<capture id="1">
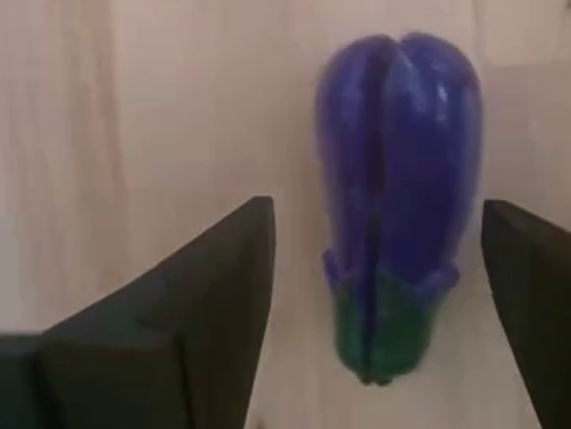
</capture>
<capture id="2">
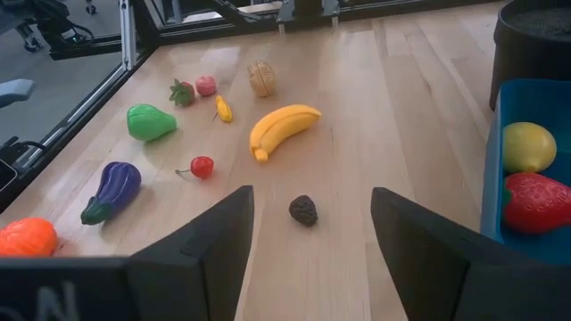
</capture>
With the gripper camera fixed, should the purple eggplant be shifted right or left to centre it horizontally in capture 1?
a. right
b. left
b. left
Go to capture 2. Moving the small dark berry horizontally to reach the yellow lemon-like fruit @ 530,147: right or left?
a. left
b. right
b. right
